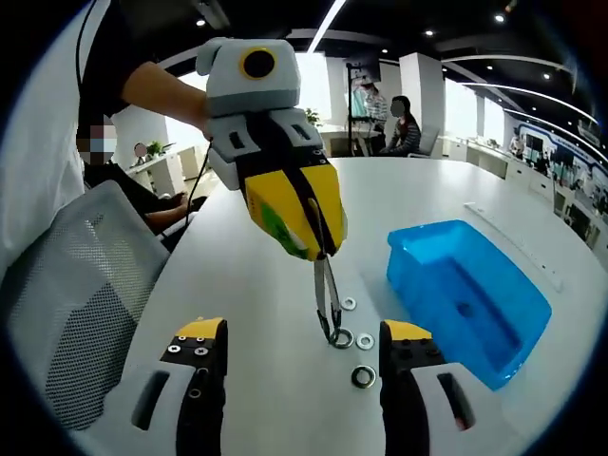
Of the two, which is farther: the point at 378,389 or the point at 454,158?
the point at 454,158

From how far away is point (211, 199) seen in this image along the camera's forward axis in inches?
17.02

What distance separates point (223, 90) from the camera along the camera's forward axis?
11.1cm

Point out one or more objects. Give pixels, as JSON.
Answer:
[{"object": "tweezers", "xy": [326, 294]}]

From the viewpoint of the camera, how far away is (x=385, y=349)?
0.111m

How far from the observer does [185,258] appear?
24.7cm

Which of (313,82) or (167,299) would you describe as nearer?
(167,299)

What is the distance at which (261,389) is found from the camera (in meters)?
0.111

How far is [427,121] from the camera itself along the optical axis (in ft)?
9.985

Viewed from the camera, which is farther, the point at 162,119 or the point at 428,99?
the point at 162,119

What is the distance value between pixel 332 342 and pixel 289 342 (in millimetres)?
35

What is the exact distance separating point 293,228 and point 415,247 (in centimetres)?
16.0

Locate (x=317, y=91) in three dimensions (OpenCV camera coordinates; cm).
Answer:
(25.9, -287.0, 336.0)

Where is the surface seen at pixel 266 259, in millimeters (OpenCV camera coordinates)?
(-47, 33, 240)

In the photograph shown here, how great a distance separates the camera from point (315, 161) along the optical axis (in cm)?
11.1

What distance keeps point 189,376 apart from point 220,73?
19.1 centimetres

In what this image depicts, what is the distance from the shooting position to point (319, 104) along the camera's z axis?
3.494 m

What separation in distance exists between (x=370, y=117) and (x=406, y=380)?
202.1 centimetres
